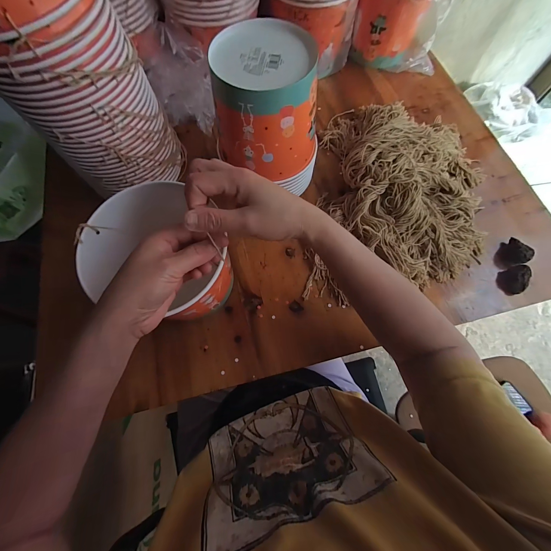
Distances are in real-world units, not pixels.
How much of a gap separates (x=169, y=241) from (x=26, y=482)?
0.225 meters

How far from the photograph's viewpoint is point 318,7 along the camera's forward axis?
1.431ft

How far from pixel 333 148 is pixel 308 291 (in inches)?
11.32

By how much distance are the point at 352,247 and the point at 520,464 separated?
0.198 metres

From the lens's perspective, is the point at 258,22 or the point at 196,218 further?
the point at 258,22

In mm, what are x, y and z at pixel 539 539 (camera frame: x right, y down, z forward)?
(148, 148, 146)

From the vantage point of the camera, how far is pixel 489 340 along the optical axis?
1031 millimetres

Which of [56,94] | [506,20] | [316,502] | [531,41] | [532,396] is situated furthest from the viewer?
[531,41]

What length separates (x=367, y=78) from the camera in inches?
22.22

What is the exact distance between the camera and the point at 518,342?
101.2cm

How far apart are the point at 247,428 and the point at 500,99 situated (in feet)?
4.111

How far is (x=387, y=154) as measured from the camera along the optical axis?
1.371 ft

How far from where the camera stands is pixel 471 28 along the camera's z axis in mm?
838

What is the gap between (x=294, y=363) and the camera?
0.375 m

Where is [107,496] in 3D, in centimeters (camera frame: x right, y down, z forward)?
(-32.7, 43.0, 50.8)

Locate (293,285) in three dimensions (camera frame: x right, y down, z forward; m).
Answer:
(0.028, 0.015, 0.411)

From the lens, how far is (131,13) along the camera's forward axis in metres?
0.386

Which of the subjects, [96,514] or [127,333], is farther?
[96,514]

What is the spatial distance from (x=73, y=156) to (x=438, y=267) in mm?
551

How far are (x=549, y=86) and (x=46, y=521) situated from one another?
1.811m

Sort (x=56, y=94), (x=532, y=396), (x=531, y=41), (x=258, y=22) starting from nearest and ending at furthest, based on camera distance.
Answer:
(x=56, y=94) < (x=258, y=22) < (x=532, y=396) < (x=531, y=41)

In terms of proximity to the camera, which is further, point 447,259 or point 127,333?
point 447,259

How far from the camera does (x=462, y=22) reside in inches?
32.04
